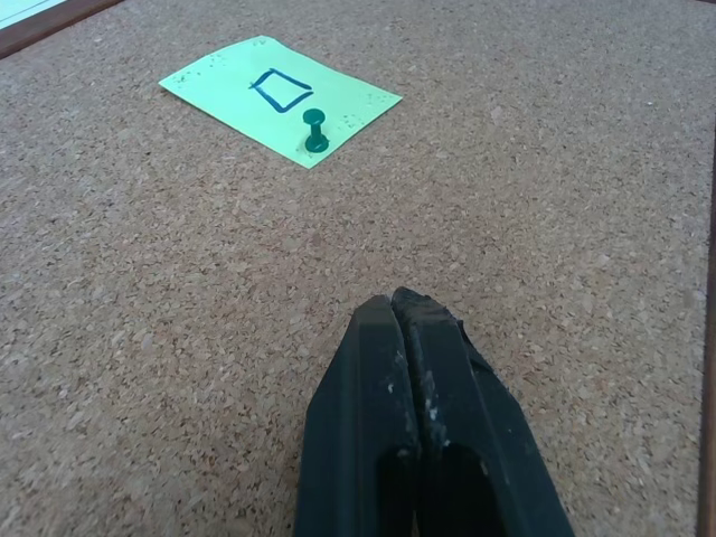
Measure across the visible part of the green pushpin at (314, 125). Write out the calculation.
True size ≈ 1.4 cm
Opposite edges: (313, 108), (317, 152)
Size in the image = √((317 − 313)² + (152 − 108)²) = 44 px
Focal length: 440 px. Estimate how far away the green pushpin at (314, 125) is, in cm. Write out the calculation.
Distance = focal length × true size / size in the image = 440 × 1.4 / 44 = 14.0 cm
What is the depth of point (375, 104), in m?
0.161
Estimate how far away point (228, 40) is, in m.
0.190
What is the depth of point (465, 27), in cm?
19.8
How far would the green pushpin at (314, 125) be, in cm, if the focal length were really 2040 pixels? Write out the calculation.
Distance = focal length × true size / size in the image = 2040 × 1.4 / 44 = 64.9 cm
